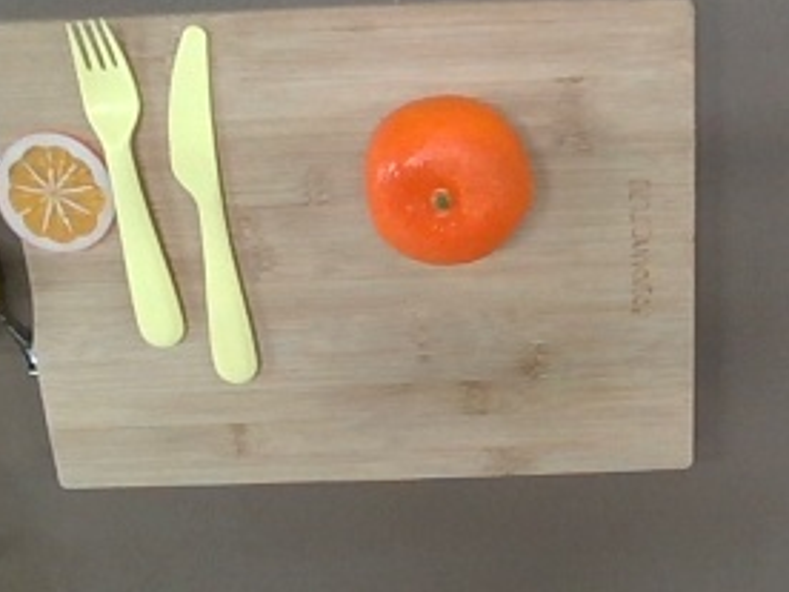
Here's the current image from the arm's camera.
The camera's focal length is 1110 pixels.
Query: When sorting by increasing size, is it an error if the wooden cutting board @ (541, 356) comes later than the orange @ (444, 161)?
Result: No.
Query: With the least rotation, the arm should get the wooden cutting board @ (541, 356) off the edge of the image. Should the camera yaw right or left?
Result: Left.
